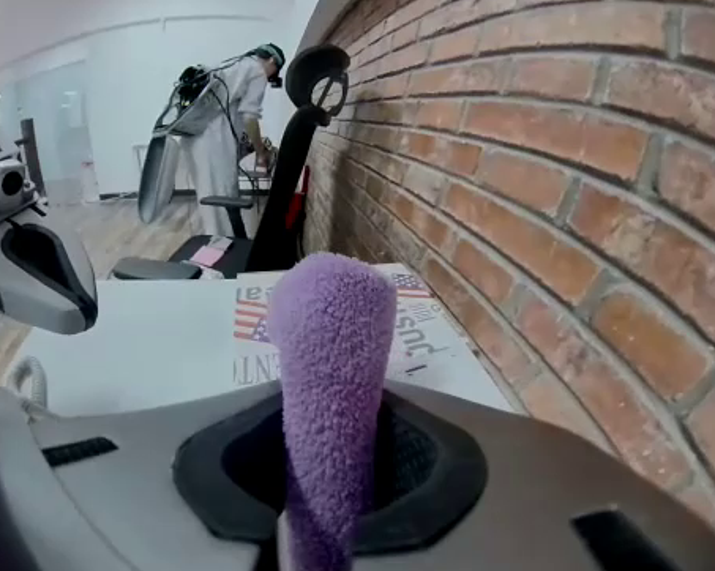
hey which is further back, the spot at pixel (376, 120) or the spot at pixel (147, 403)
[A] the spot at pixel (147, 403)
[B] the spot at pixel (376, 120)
B
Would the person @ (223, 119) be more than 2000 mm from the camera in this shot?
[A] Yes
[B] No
B
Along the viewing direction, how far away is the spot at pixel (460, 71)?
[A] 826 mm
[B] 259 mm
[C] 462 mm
B
